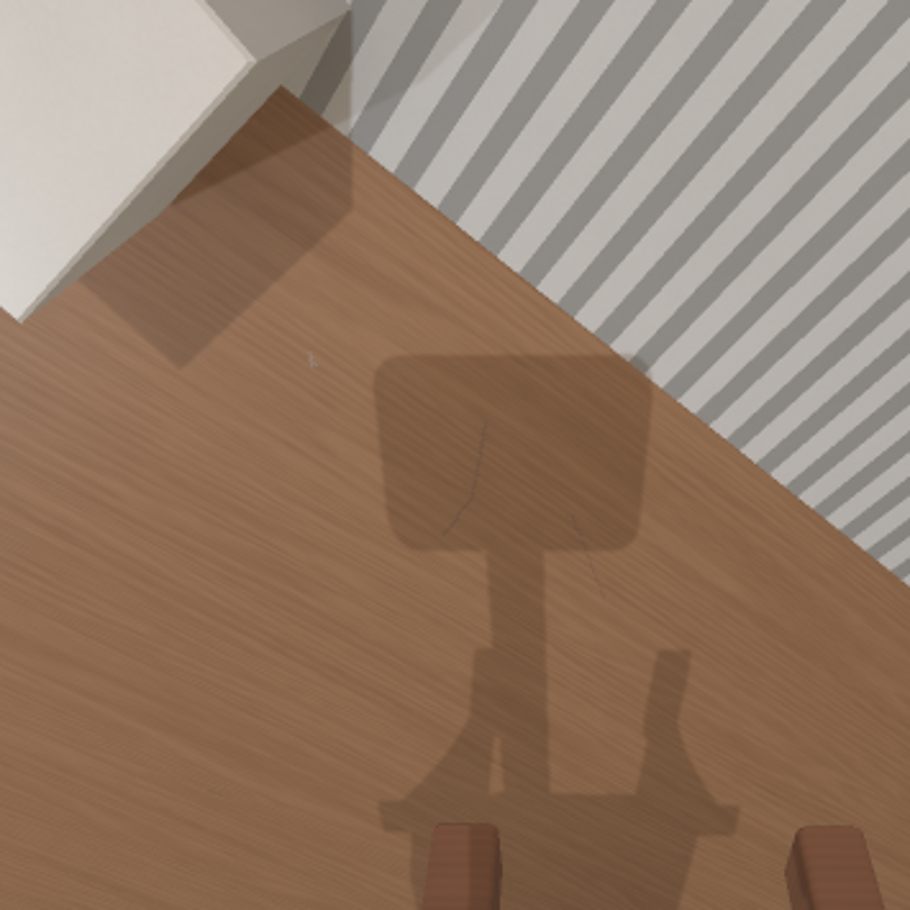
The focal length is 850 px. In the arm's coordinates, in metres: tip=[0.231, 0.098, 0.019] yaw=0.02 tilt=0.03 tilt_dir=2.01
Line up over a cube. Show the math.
Cube: pixel (21, 91)
Spot straight below the gripper: (621, 455)
Error right in the picture ≈ -0.081 m
Error up in the picture ≈ 0.090 m
Picture right, in the arm's axes = (cos(yaw), sin(yaw)) = (cos(0.02), sin(0.02)) = (1.000, 0.020)
Picture up, in the arm's axes = (-sin(yaw), cos(yaw)) = (-0.020, 1.000)
Move = error right · picture right + error up · picture up = -0.081 · (1.000, 0.020) + 0.090 · (-0.020, 1.000) = (-0.083, 0.088) m
New position = tip + move = (0.231, 0.098) + (-0.083, 0.088) = (0.148, 0.186) m
Distance to move = √((-0.083)² + 0.088²) = 0.121 m
Lined up to begin with (within 0.02 m)? 0.121 ≥ 0.02, so no
